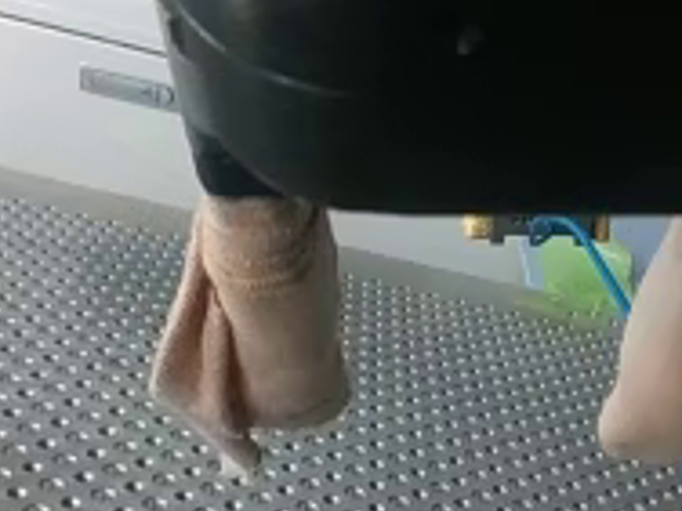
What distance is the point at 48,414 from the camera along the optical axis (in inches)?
19.10

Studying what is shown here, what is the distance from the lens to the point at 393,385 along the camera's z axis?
0.599m

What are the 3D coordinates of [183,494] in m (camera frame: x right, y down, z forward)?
(-0.064, 0.097, 0.449)

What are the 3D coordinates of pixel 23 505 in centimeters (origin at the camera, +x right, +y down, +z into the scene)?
(-11.8, 9.4, 41.8)

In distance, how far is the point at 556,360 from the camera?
27.25 inches

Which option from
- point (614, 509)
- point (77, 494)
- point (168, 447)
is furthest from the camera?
point (614, 509)

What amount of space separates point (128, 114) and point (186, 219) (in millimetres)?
484

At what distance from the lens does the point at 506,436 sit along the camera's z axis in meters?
0.565

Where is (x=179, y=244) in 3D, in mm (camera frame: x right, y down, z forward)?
(-106, -7, 741)

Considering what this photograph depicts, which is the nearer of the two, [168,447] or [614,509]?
[168,447]

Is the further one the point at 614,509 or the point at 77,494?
the point at 614,509

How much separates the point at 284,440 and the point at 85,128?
812mm

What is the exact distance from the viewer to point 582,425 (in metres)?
0.600

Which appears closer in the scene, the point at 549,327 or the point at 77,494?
the point at 77,494

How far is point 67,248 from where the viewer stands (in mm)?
685

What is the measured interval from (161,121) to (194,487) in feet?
2.759

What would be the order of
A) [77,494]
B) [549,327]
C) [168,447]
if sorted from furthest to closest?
[549,327]
[168,447]
[77,494]

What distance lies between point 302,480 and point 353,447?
46 mm

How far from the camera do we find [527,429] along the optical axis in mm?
581

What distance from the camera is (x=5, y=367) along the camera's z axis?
1.702ft

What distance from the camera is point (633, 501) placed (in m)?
0.527

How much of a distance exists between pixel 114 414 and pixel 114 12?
0.854m

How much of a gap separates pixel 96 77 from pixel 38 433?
82.3 cm
